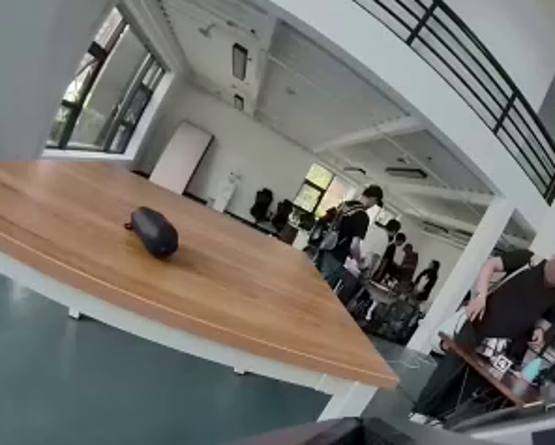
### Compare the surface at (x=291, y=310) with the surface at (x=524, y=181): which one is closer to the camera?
surface at (x=291, y=310)

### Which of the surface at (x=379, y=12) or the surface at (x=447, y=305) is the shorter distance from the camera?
surface at (x=379, y=12)

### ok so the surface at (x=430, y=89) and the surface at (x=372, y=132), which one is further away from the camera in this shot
surface at (x=372, y=132)

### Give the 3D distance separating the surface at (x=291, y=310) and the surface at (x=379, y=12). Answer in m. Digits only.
2.98

